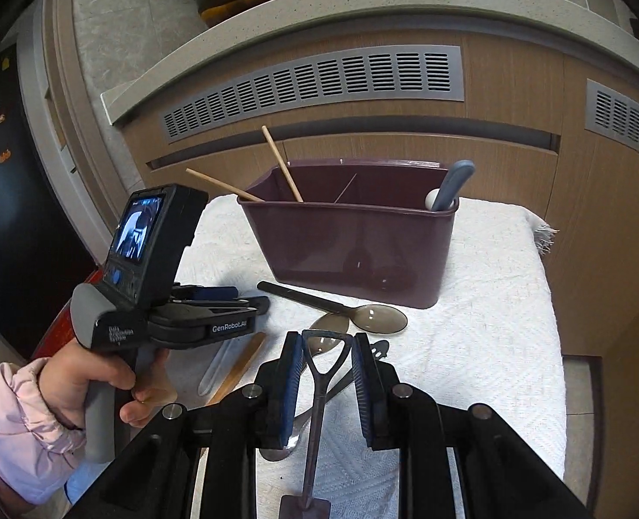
What is the Euclidean distance between the spot at pixel (256, 142) and the spot at pixel (505, 372)? (Unit: m)
0.495 meters
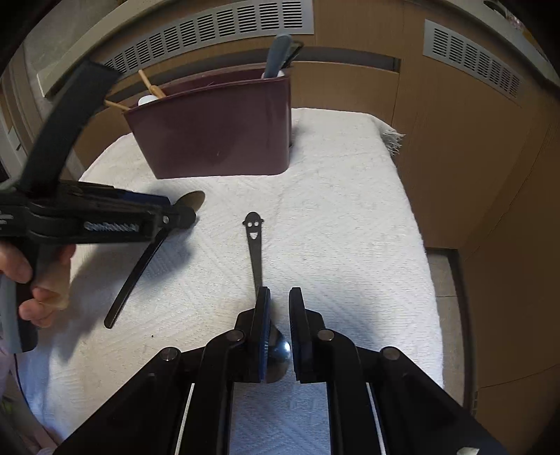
What is the Euclidean distance between the spot at pixel (328, 109) and the spot at pixel (383, 329)? (Unit: m)
0.366 meters
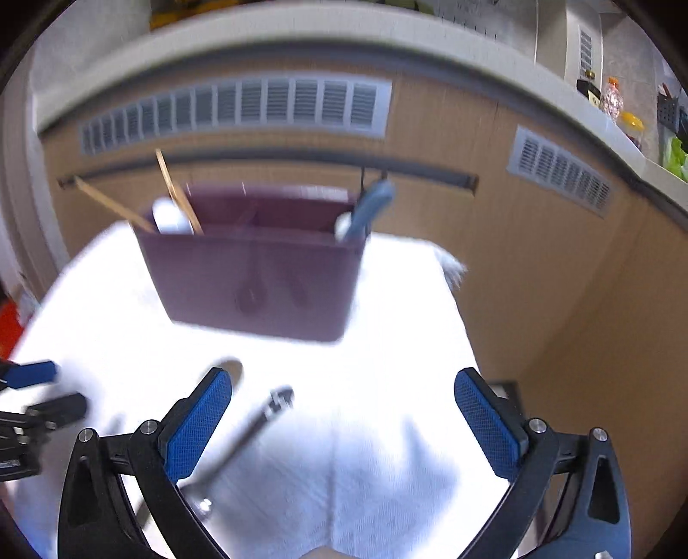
What is the Euclidean distance between the spot at pixel (493, 375) and the spot at pixel (301, 319)? (Unit: m)
0.690 meters
